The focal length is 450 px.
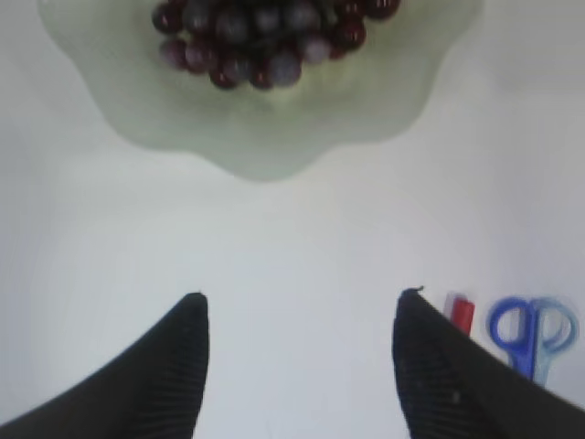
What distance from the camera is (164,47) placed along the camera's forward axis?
0.251 metres

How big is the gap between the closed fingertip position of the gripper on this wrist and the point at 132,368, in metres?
0.050

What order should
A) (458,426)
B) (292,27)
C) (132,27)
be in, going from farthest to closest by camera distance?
(132,27), (292,27), (458,426)

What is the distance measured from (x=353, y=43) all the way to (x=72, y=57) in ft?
0.560

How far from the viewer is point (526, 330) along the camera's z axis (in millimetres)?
285

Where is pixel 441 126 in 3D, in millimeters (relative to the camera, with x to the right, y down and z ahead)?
(91, -48, 278)

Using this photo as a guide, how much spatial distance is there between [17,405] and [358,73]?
1.012ft

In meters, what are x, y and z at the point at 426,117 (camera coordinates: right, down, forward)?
(0.082, -0.054, 0.278)

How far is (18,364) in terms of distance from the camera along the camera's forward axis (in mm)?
296

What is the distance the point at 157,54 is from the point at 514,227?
9.62 inches

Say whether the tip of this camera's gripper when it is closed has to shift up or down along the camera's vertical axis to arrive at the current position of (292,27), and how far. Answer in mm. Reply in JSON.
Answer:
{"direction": "up", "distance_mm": 122}

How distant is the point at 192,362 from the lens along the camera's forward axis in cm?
10.4

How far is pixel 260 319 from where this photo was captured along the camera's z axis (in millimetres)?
290

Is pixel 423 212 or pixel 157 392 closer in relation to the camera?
pixel 157 392

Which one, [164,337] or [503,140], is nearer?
[164,337]

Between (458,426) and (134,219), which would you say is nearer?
(458,426)

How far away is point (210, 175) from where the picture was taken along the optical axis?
0.283m

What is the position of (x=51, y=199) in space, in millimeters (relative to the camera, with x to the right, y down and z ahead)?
(-152, -3, 286)

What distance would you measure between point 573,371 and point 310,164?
0.705 feet

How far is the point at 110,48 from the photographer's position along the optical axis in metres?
0.277

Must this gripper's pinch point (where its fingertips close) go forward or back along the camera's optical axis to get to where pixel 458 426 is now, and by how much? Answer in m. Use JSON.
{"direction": "back", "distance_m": 0.043}

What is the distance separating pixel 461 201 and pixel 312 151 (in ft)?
0.322

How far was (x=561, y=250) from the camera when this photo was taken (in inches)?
11.17

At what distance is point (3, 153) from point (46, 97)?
0.045 m

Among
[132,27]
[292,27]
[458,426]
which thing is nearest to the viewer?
[458,426]

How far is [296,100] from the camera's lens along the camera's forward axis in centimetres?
27.8

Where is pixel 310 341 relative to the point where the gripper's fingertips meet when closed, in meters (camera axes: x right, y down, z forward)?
(0.009, 0.056, 0.170)
